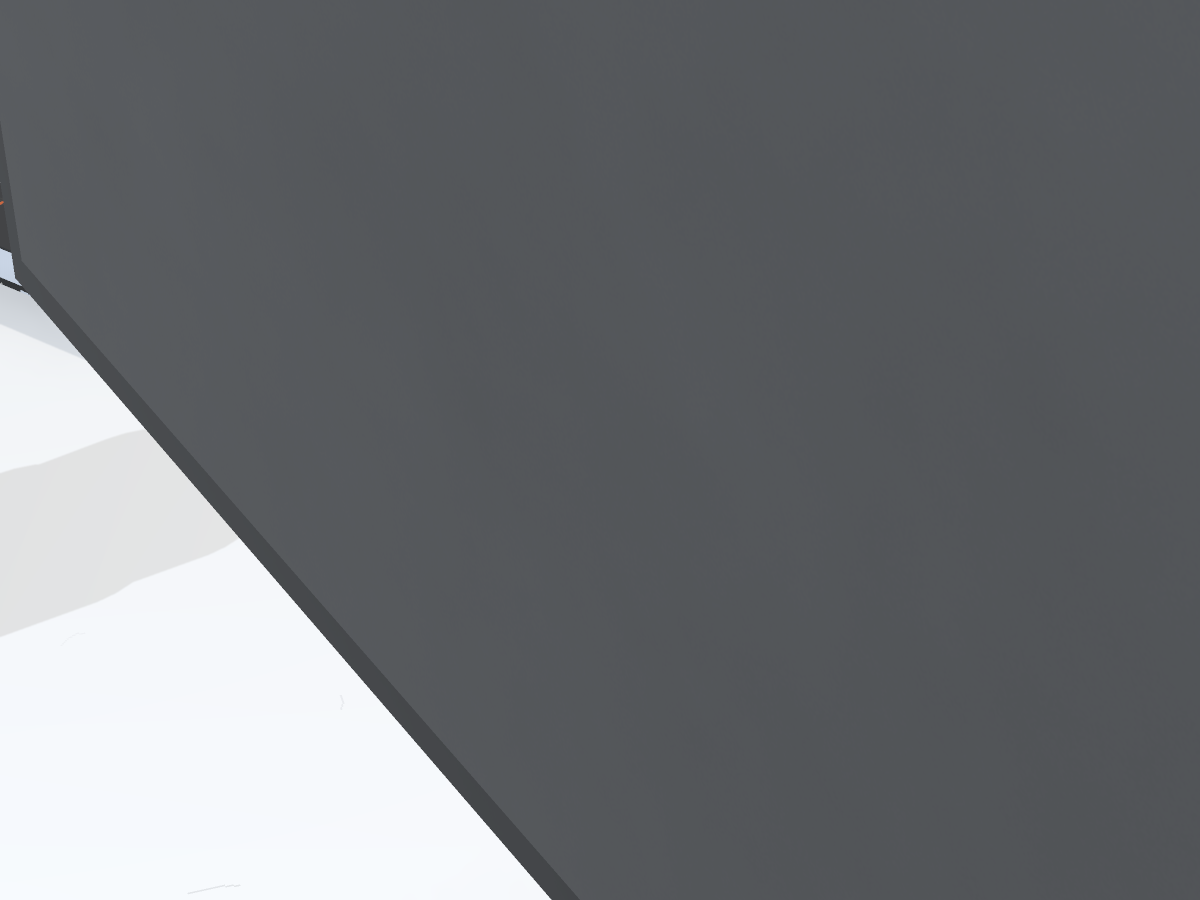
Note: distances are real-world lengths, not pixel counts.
Q: How far do you reckon the point at (49, 876) is from the point at (706, 454)?
A: 35.5 cm
Q: Straight-line distance, the point at (596, 838) to the point at (931, 29)?
A: 23.1 cm
Q: Find the depth of the point at (49, 876).
A: 73.6 cm
Q: From the camera, how far is the point at (931, 29)?
A: 35.3 cm
Q: What's the as-the-crow-flies distance from the point at (408, 695) to the point at (270, 152)?
A: 12.5 cm
Q: How far off is the point at (706, 454) from whoever took this picture?
A: 44.5 cm
Q: distance camera the point at (529, 587)
A: 52.4 cm
Q: For this image, determine the depth of the point at (596, 838).
A: 53.8 cm
